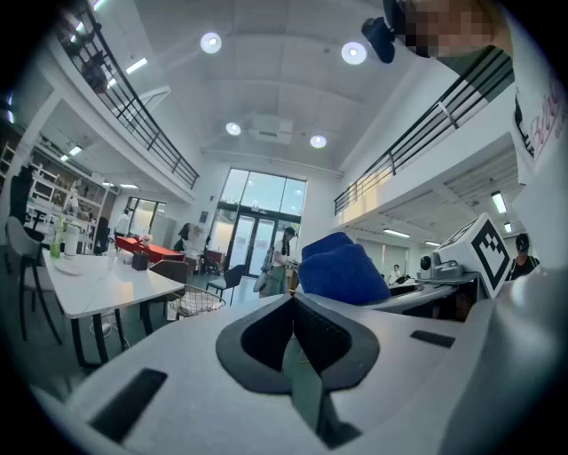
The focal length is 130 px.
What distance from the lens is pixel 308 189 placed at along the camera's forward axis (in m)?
5.540

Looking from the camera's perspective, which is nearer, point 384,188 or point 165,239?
point 384,188

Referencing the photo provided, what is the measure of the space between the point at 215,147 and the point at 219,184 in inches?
74.83

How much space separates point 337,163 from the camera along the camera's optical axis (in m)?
5.229

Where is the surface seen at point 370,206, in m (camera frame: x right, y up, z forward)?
(1.870, 0.482, 2.818)

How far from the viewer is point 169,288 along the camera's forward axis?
1.917 ft

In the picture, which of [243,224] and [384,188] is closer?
[384,188]

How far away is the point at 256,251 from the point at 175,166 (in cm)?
428.2

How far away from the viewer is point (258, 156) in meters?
5.012

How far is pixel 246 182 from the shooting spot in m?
5.493

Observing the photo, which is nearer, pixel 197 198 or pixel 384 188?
pixel 384 188

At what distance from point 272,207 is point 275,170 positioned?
1.733 meters

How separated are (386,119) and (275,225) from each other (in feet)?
16.382

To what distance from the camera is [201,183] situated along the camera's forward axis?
16.440 feet

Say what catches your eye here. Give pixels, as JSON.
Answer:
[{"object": "cloth", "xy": [342, 272]}]

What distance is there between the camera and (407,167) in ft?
5.778

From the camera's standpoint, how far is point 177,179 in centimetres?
361.6

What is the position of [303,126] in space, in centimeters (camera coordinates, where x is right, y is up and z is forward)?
(57.0, 392.7, 451.6)
